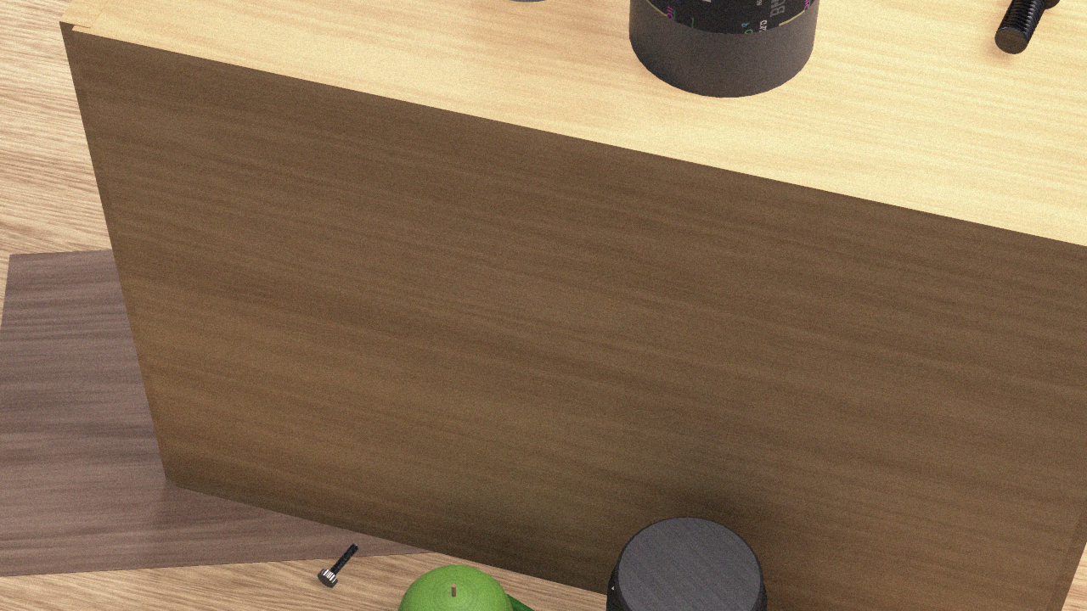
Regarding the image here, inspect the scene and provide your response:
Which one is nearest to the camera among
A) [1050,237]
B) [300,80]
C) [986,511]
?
[1050,237]

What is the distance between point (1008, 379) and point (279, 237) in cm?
36.9

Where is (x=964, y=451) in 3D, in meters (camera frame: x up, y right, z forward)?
(-0.072, 0.209, 1.038)

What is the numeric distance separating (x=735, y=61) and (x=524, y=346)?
208 mm

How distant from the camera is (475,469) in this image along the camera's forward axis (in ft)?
3.857

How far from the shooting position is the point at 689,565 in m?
1.083

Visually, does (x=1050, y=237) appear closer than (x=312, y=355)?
Yes

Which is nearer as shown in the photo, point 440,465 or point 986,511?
point 986,511

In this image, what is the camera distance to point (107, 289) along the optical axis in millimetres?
1385

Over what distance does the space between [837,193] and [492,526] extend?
1.226 feet

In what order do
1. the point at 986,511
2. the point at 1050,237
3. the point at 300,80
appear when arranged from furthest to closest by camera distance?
the point at 986,511
the point at 300,80
the point at 1050,237

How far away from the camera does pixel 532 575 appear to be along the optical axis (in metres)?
1.243

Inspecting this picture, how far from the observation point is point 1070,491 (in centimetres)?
103.8

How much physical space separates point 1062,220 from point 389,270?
0.338 meters

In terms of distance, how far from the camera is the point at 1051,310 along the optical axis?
94.5 centimetres

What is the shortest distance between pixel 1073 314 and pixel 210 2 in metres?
0.430

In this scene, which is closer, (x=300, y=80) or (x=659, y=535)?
(x=300, y=80)

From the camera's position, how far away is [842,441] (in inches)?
41.76

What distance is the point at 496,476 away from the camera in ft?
3.854

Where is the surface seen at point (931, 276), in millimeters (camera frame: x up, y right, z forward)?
(13, 176, 951)

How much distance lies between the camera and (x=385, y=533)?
125.5cm

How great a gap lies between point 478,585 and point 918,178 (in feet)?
1.242

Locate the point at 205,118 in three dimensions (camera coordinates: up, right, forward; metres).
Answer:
(0.091, -0.164, 1.013)
